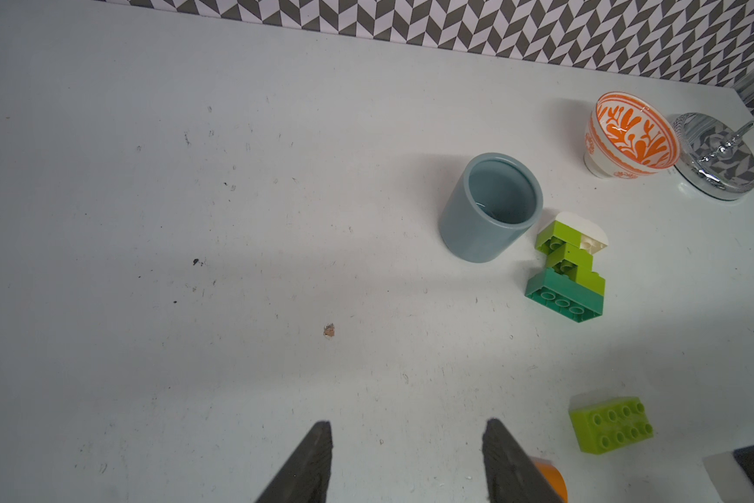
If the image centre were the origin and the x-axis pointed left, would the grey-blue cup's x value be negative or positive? Negative.
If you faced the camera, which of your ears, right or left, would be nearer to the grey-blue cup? Left.
